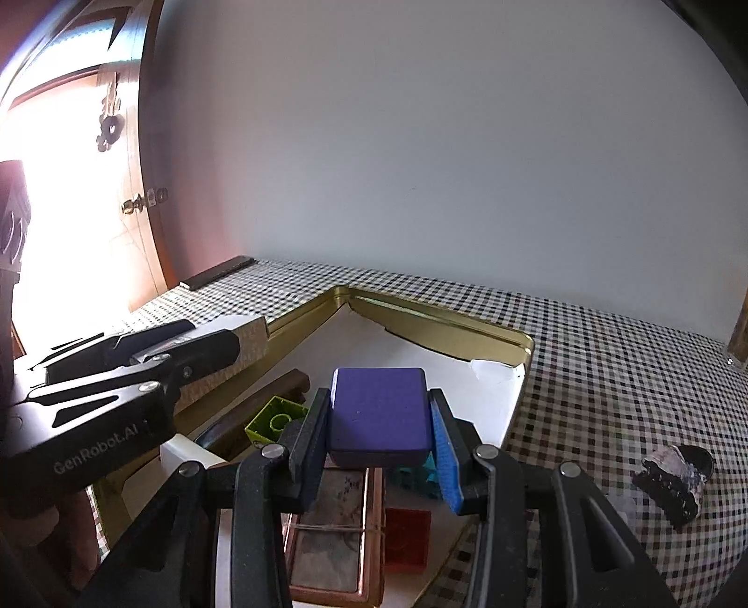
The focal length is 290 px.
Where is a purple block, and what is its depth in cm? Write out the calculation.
Position in the image: (380, 425)
Endpoints: (331, 418), (430, 418)
Apparent size = 430 - 331 = 99 px
Actual size ≈ 3.7 cm
Depth = focal length · actual size / apparent size = 290 · 3.7 / 99 = 10.8 cm
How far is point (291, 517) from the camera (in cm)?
9.7
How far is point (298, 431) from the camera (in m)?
0.087
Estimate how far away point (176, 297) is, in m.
0.435
